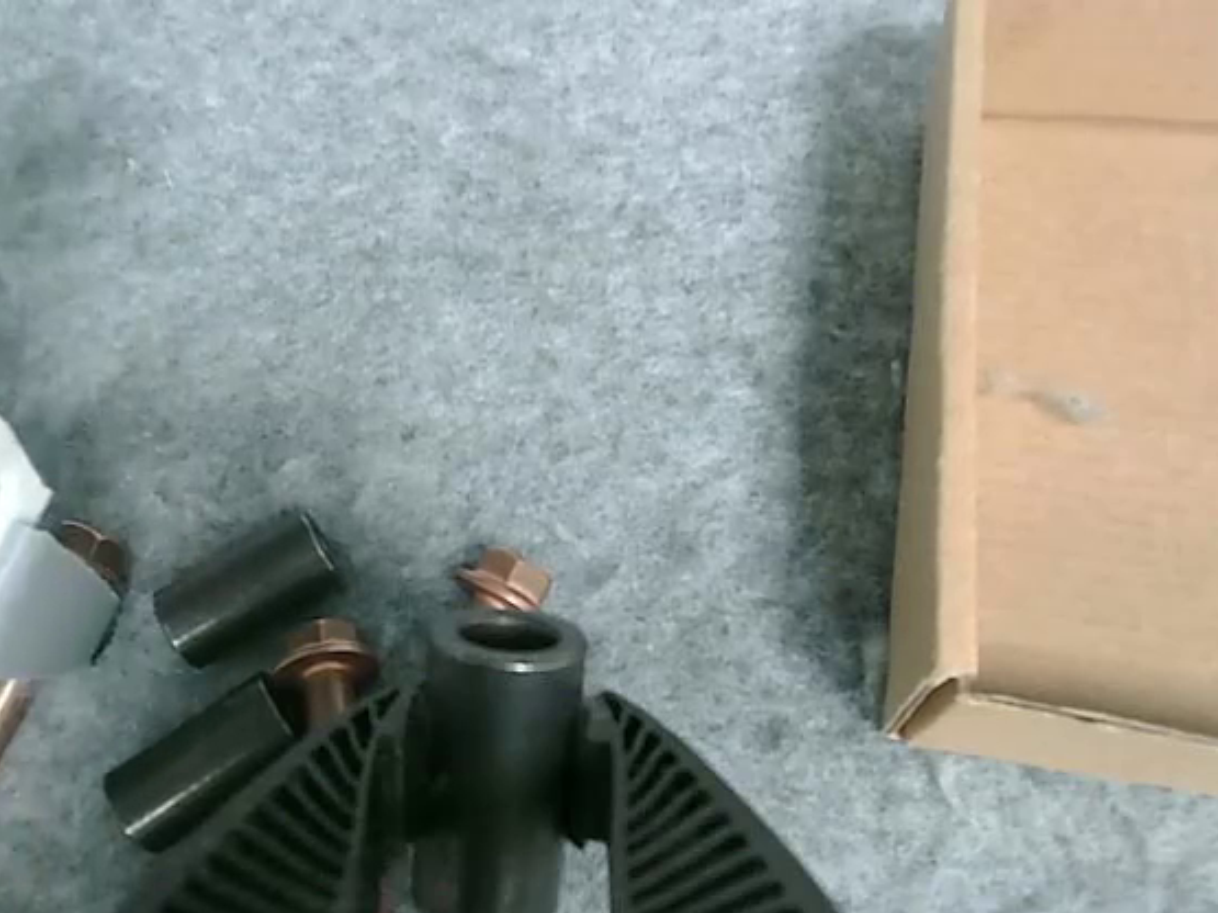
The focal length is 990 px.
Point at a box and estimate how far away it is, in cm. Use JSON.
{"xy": [1061, 516], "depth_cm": 19.2}
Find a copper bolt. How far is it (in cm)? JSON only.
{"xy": [505, 582], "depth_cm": 18.6}
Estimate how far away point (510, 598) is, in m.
0.184
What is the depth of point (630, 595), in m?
0.196
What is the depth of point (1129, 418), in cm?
19.8
